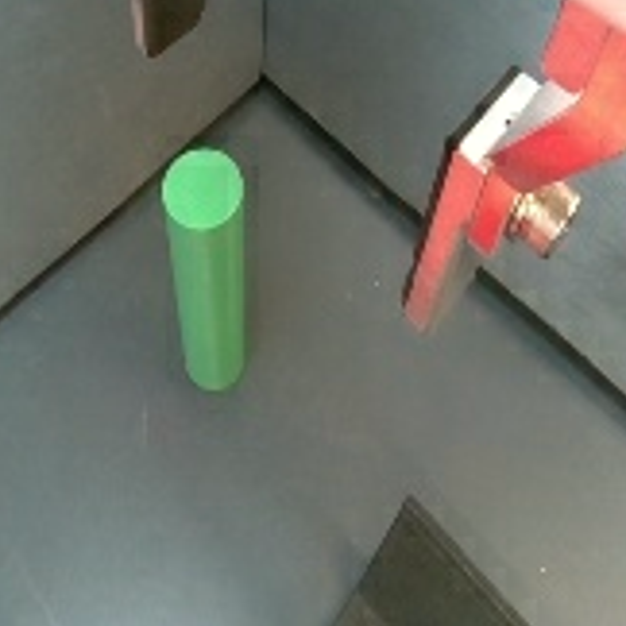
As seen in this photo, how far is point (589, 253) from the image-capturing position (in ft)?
1.066

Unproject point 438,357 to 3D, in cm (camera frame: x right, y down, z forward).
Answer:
(6.6, 1.7, 33.4)

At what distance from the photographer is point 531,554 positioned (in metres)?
0.294

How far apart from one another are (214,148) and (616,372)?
24.5 cm

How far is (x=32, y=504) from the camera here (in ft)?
0.918

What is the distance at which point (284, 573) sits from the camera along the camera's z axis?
10.99 inches

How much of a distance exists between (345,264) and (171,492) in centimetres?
13.8

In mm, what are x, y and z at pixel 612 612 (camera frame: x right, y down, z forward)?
(131, 99, 288)

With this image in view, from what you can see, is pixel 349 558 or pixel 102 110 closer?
pixel 349 558

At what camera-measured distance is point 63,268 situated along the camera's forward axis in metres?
0.335

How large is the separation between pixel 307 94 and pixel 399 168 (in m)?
0.074

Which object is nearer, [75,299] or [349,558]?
[349,558]

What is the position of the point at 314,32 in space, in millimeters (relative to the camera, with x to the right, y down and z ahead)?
(1, -135, 383)

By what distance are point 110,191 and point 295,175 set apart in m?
0.114

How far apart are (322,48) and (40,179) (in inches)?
7.23

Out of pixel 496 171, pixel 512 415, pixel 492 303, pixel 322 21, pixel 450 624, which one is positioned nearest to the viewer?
pixel 496 171

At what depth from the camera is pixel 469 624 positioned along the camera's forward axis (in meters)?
0.252

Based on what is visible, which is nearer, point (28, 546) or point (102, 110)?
point (28, 546)

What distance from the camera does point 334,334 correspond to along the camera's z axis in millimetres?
333

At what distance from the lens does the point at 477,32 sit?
341mm

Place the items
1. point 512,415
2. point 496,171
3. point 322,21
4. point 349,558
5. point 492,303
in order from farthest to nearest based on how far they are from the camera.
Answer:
point 322,21, point 492,303, point 512,415, point 349,558, point 496,171

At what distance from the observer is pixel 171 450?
0.976 feet

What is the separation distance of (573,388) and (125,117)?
272mm
